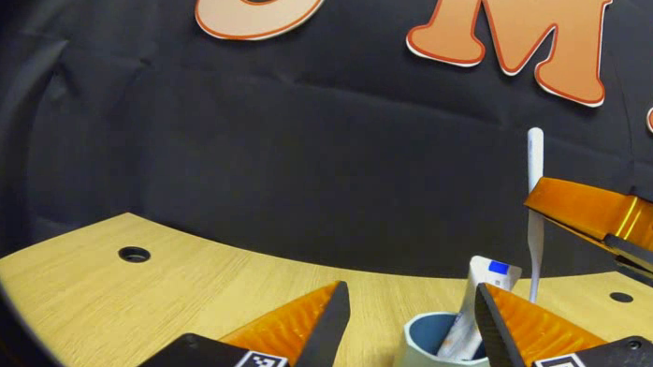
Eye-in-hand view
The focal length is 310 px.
Along the camera's viewing axis, point (516, 25) is thirty-six centimetres out.
The real-world distance between point (590, 96) and the wooden desktop at (185, 285) is approximately seventy-seven centimetres.
The camera depth at the wooden desktop at (185, 285) is thirty-nine centimetres.
Looking through the camera, point (196, 242) is about fifty-three centimetres away.
The estimated distance from point (170, 97) to point (208, 40) is thirteen centimetres.
The straight-line distance between point (352, 39) and point (516, 25) is twenty-eight centimetres.
Point (170, 97) sits forty-eight centimetres from the camera.
Point (188, 291) sits thirty-seven centimetres from the camera.
